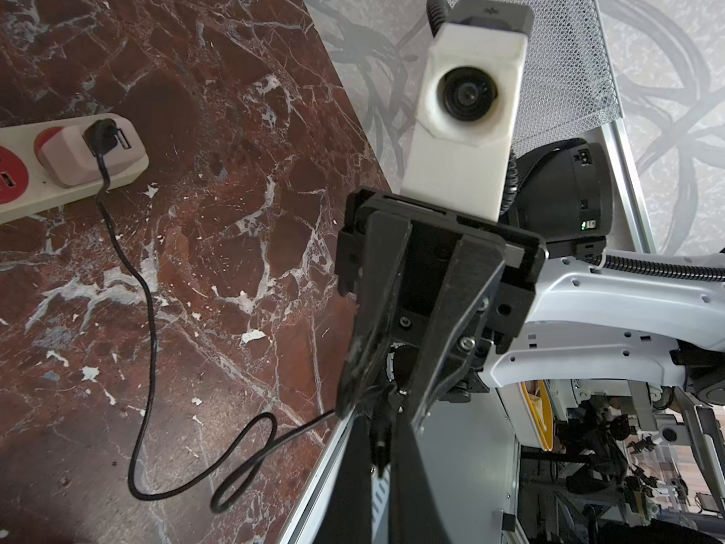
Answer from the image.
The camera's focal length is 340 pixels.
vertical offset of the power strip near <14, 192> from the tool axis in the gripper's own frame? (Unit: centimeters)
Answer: 2.0 cm up
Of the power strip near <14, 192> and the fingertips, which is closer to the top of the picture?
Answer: the power strip near <14, 192>
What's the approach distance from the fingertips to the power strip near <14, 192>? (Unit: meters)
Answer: ~0.135 m
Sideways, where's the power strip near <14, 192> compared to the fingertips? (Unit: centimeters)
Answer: 22.0 cm left
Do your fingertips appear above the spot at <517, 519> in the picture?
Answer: yes
